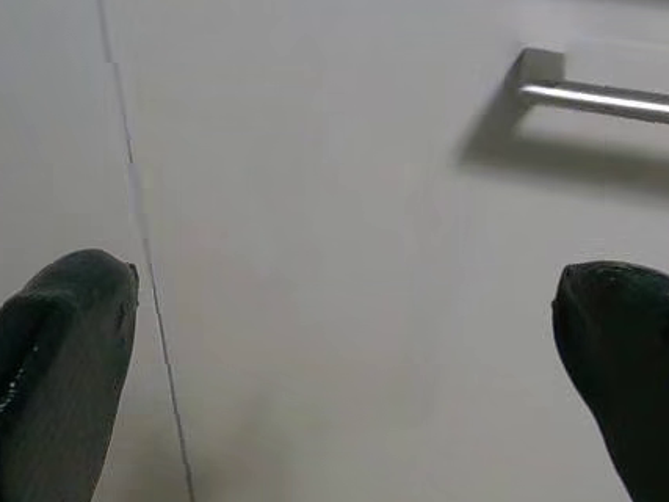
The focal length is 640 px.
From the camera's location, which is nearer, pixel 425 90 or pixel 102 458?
pixel 102 458

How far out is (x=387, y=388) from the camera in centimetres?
40.2

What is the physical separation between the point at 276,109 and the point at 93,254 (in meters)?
0.208

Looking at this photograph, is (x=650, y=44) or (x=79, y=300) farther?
(x=650, y=44)

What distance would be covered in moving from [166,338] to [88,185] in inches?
4.97

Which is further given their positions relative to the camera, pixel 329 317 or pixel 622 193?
pixel 329 317

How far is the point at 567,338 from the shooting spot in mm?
101

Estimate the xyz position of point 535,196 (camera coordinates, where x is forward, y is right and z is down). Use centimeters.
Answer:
(28.5, 8.9, -2.4)

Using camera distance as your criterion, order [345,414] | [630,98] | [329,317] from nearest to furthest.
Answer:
1. [630,98]
2. [329,317]
3. [345,414]

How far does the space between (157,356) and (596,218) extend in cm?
30.9

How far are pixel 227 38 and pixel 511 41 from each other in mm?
120

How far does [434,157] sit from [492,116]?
0.106 feet

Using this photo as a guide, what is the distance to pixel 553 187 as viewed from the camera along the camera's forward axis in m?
0.279

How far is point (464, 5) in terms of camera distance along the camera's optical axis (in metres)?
0.238

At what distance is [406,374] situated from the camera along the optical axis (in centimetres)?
38.8

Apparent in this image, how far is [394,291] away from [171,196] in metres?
0.133

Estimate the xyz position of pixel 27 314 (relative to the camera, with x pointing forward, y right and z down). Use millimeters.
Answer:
(71, -36, 7)

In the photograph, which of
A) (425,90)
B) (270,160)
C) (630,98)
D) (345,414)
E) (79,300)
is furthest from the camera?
(345,414)

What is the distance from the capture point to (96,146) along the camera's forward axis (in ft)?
1.107

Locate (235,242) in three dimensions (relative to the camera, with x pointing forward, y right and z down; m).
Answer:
(0.357, -0.056, -0.005)

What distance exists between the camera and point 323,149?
299 mm

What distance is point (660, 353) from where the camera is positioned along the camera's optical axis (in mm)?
78

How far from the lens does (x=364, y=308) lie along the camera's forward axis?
14.22 inches
